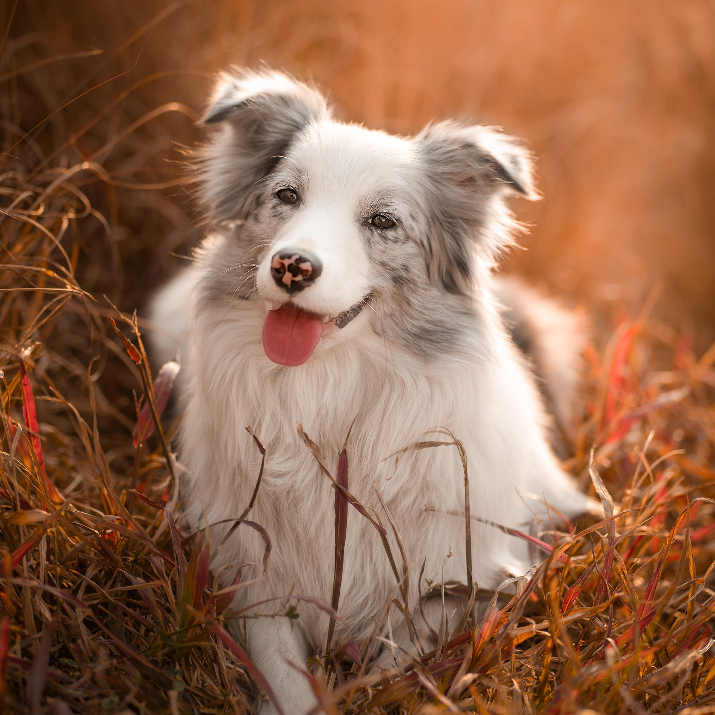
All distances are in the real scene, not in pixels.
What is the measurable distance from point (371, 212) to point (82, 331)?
6.75 ft

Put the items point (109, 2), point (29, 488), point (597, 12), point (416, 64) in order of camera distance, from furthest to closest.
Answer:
point (597, 12), point (416, 64), point (109, 2), point (29, 488)

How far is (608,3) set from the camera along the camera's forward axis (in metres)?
6.16

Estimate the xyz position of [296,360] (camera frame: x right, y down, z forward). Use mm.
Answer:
(-207, 11, 2049)

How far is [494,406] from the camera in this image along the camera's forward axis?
230 centimetres

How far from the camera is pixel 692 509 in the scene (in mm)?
2359

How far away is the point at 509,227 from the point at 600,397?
132 centimetres

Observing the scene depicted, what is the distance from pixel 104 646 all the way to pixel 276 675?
53 cm

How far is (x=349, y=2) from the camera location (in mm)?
4775

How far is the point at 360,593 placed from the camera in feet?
7.17

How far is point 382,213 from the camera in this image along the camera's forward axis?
2.21 metres

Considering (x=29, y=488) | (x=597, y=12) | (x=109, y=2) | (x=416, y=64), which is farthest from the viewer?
(x=597, y=12)

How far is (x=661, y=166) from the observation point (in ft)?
19.3

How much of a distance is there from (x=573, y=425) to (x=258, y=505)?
2.23 meters

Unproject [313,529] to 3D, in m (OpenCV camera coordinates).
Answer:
(-0.16, 0.61, 2.16)

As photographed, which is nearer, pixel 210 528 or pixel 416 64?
pixel 210 528

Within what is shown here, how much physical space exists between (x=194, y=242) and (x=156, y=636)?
2.63m

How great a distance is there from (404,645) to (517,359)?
1276mm

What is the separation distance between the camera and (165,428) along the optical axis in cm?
334

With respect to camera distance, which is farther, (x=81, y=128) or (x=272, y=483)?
(x=81, y=128)

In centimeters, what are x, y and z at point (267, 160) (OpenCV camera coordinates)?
(-37, -81, 248)

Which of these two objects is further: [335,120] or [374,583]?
[335,120]

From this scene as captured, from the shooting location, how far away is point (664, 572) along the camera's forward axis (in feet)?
9.46
